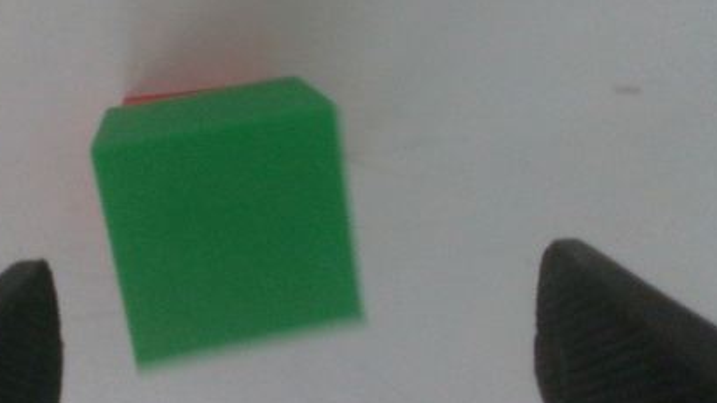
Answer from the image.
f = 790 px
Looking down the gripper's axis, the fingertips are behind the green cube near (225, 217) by 3 cm.
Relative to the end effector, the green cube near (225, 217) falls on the left.
